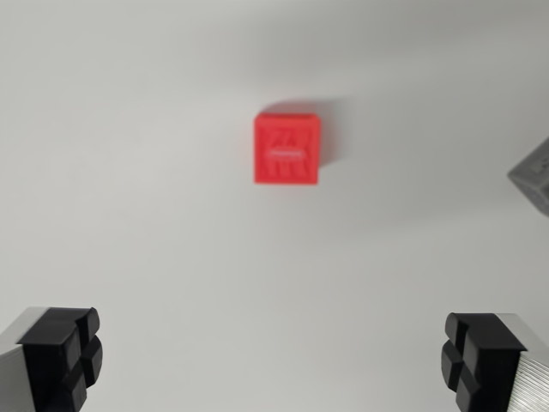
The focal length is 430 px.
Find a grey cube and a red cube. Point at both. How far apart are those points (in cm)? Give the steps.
Grey cube: pixel (530, 175), depth ≈ 38.2 cm
Red cube: pixel (286, 137), depth ≈ 35.3 cm
Difference in the image plane ≈ 21.5 cm
Depth difference = 38.2 - 35.3 = 2.9 cm
Total distance = √(difference in the image plane² + depth difference²) = √(21.5² + 2.9²) = 21.7 cm
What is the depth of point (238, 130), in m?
0.403
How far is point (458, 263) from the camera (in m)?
0.438
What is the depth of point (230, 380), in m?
0.483
